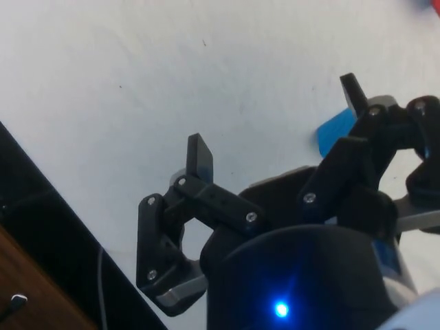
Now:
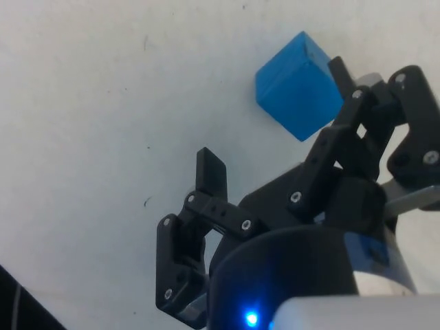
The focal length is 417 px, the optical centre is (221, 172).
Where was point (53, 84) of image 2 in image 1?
[172, 130]
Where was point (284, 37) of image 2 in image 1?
[340, 107]
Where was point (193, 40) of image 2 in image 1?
[275, 107]
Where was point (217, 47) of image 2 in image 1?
[291, 111]
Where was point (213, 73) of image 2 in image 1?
[286, 128]
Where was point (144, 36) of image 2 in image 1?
[241, 103]
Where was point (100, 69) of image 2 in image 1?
[207, 122]
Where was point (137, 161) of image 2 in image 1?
[222, 182]
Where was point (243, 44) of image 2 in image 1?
[309, 110]
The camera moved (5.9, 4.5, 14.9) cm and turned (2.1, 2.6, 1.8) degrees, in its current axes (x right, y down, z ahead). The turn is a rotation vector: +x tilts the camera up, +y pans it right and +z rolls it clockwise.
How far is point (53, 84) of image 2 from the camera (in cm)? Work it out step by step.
Same point in image 1: (172, 130)
Lens distortion: small
Corrected for the turn = (172, 130) rotated by (-2.1, -2.6, -1.8) degrees = (152, 147)
Shift in x = 152 − 53 = 99 px
Pixels from centre = 152 − 221 = -69 px
Depth = (focal length × move right − pixels from centre × move ahead) / shift = (417 × 5.9 − (-69) × 14.9) / 99 = (2460.3 − (-1028.1)) / 99 = 3488.4 / 99 = 35.2 cm
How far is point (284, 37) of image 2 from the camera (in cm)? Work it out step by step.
Same point in image 1: (340, 107)
Lens distortion: small
Corrected for the turn = (340, 107) rotated by (-2.1, -2.6, -1.8) degrees = (317, 120)
Shift in y = 120 − 37 = 83 px
Pixels from centre = 120 − 172 = -52 px
Depth = (focal length × move down − pixels from centre × move ahead) / shift = (417 × 4.5 − (-52) × 14.9) / 83 = (1876.5 − (-774.8)) / 83 = 2651.3 / 83 = 31.9 cm
